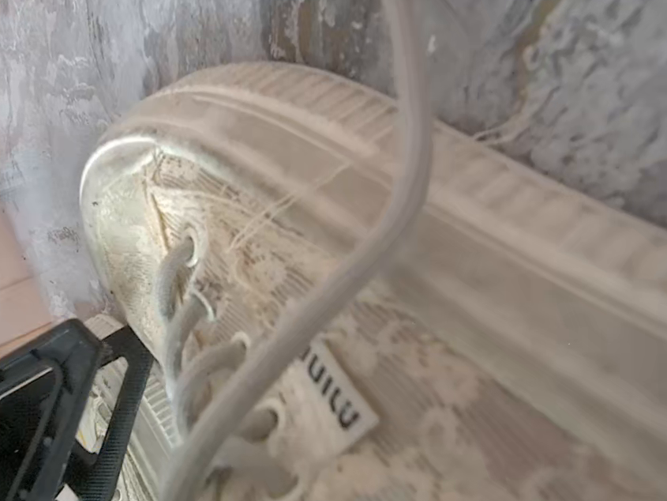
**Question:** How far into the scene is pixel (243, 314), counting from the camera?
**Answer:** 12.0 cm

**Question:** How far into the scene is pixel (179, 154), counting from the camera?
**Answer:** 14.3 cm

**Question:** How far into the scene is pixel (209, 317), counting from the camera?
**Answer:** 12.7 cm

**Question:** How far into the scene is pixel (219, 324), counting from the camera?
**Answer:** 12.4 cm

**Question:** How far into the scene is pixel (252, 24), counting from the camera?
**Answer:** 15.9 cm

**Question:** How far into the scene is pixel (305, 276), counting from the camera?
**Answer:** 11.3 cm

